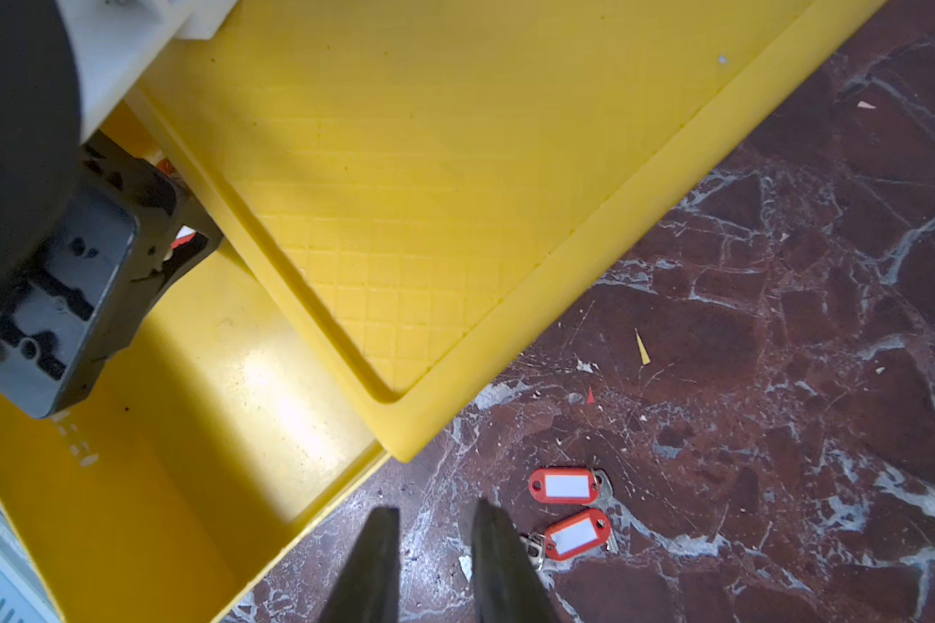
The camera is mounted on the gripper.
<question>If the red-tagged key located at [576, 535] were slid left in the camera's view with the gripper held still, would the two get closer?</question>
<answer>yes</answer>
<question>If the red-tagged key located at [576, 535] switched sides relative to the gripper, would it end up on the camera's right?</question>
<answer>no</answer>
